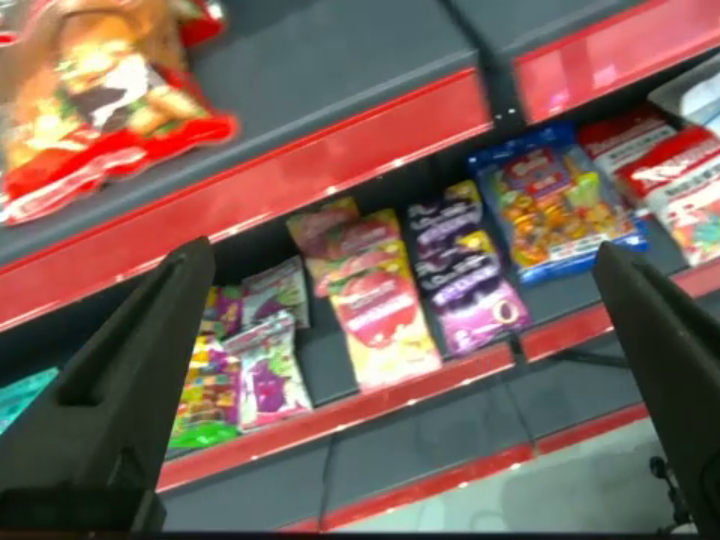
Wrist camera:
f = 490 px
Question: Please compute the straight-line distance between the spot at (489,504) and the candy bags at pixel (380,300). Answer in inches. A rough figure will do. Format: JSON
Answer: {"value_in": 21}

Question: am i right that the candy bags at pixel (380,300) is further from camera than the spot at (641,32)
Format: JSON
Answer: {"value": true}

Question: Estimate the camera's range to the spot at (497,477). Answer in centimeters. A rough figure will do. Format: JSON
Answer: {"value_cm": 95}

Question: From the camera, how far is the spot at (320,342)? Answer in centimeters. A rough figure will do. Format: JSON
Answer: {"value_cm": 70}

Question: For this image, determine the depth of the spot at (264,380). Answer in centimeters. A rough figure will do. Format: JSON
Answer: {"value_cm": 67}

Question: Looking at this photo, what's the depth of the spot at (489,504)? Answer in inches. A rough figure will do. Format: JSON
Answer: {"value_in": 37}

